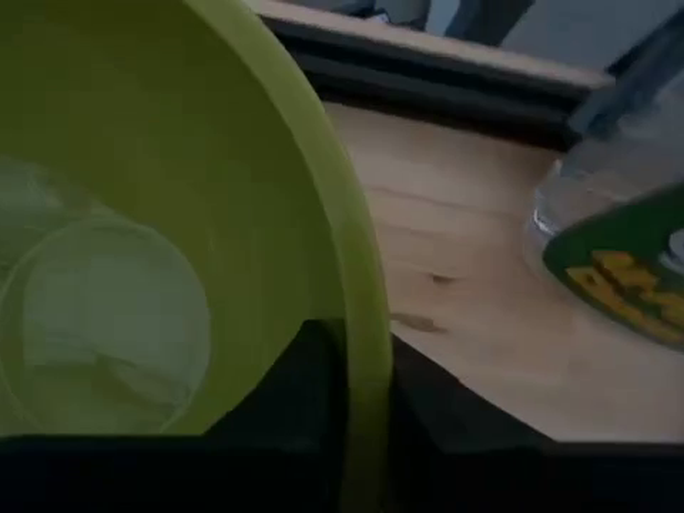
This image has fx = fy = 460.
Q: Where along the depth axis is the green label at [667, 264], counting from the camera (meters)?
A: 0.137 m
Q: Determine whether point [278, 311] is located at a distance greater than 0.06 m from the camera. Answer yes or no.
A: Yes
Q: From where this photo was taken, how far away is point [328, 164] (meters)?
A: 0.083 m
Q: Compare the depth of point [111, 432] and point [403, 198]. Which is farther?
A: Point [403, 198]
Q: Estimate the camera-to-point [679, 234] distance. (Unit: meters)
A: 0.125 m
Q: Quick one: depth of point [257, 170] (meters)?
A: 0.115 m
